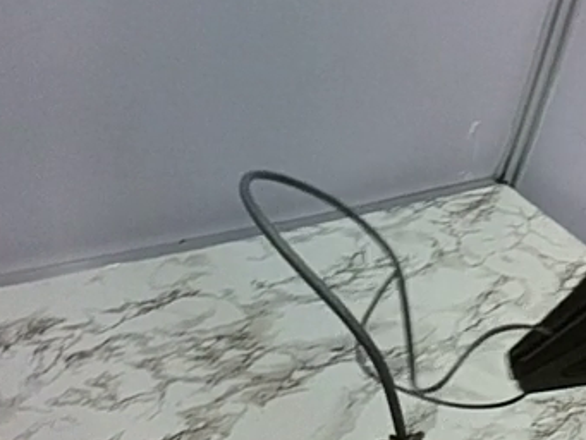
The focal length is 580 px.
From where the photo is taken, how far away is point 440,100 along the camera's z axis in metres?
0.755

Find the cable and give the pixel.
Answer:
(330,293)

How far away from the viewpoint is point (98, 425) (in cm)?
45.0

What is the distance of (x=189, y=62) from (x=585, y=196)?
0.609 m

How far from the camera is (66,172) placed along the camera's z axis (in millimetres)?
565

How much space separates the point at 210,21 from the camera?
54.7cm

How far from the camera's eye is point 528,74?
2.669 feet

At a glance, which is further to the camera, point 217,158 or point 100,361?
point 217,158

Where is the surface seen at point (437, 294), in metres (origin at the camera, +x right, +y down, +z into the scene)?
(0.161, 0.086, 0.638)

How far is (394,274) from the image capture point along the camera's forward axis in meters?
0.661

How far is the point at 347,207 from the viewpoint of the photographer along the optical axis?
2.510 ft

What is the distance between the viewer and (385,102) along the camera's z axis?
0.712 meters

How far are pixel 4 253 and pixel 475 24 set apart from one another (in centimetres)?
63.8

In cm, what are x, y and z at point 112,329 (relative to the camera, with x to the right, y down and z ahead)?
(-17.5, 10.6, 54.0)

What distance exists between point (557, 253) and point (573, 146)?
0.188m

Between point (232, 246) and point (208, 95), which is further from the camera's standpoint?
point (232, 246)

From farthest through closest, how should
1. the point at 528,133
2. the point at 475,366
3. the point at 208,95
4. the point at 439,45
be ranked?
the point at 528,133, the point at 439,45, the point at 208,95, the point at 475,366

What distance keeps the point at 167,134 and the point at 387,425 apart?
0.358 metres
